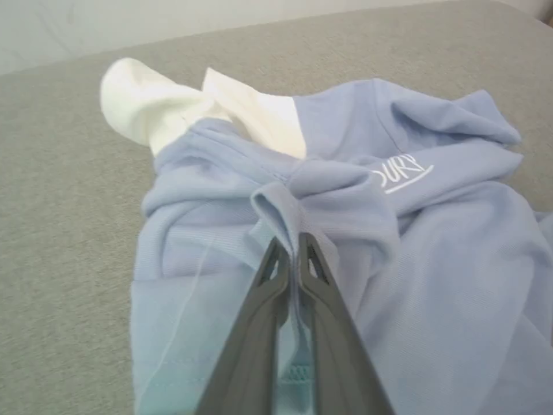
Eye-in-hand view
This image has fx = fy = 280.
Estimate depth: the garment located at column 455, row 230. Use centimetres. Approximately 15.2 cm.
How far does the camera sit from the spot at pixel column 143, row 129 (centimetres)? Around 17.0 cm.
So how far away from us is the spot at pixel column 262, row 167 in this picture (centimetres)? About 13.8 cm.
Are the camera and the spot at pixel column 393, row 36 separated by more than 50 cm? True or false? False
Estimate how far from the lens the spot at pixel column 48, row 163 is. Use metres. 0.231 m from the camera.
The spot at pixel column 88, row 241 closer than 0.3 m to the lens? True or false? True
